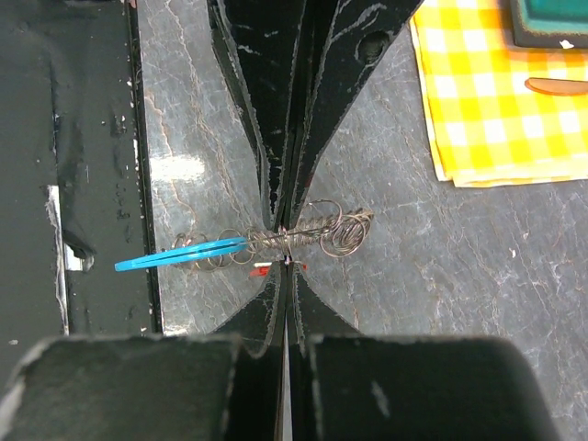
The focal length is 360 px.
- 3D dist point (504, 36) to point (333, 271) (inches): 12.8
- depth to point (527, 236) (inches): 14.9
- camera depth of point (342, 31) (inches): 3.2
- point (18, 91) camera depth (inches): 11.0
- greater camera distance (point (333, 271), point (376, 41)): point (333, 271)
- camera distance point (504, 36) minus point (243, 327) (inches): 12.1
